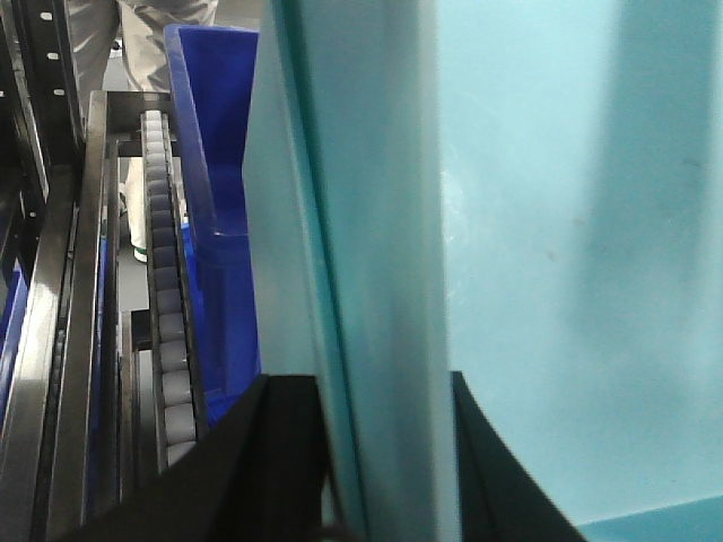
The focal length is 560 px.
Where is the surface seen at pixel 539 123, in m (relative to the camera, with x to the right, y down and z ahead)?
(0.063, -0.041, 0.186)

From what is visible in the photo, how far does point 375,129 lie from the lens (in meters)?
0.092

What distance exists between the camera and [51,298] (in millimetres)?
510

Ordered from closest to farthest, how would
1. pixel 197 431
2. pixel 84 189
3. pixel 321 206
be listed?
1. pixel 321 206
2. pixel 197 431
3. pixel 84 189

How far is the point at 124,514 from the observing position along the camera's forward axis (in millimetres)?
68

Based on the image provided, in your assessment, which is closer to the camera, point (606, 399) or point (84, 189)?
point (606, 399)

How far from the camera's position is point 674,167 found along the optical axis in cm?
20.9

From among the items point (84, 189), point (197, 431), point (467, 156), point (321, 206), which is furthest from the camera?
point (84, 189)

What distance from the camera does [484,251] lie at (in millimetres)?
189

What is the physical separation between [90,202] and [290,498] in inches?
26.00

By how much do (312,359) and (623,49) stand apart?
153mm

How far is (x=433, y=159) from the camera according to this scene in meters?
0.075

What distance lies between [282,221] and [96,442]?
35.2cm

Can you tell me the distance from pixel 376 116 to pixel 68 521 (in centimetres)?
37.7

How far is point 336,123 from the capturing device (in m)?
0.110

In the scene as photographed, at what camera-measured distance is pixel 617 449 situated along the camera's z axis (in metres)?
0.211

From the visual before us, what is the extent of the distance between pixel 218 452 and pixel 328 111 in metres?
0.067

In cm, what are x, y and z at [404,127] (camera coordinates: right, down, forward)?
(0.8, -1.7, 8.0)

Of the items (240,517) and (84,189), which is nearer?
(240,517)

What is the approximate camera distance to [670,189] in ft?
0.687

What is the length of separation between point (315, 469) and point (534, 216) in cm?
12.9

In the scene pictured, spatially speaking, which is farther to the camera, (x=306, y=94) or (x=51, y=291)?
(x=51, y=291)

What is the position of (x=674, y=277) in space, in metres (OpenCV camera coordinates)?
(0.124, 0.012, 0.214)
